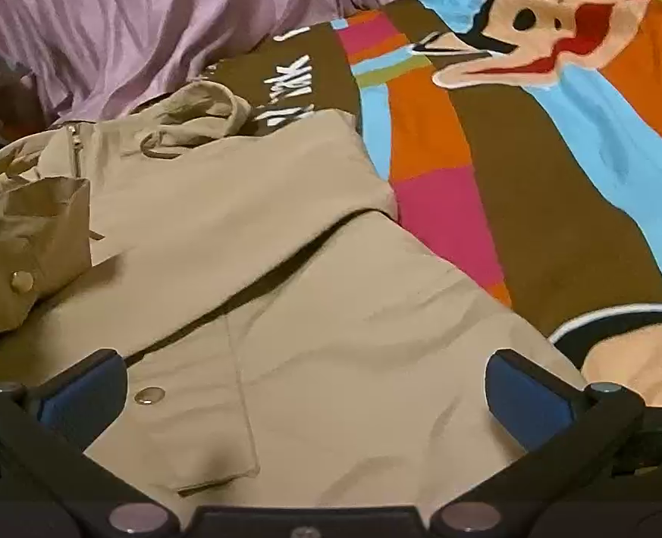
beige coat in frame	yep
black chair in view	nope
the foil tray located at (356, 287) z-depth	can't see any foil tray
